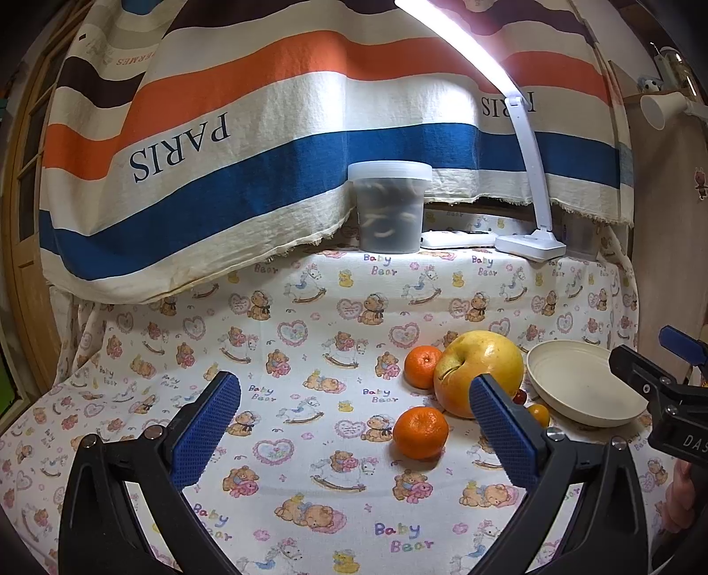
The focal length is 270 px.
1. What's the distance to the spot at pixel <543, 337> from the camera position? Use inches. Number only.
12.8
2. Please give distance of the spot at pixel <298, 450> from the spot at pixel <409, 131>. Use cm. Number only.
39.5
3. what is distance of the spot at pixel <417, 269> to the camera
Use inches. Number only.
11.8
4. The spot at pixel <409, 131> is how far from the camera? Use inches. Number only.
12.5
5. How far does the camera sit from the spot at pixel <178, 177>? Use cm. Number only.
22.6
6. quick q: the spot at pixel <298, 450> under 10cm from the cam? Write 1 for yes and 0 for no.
0
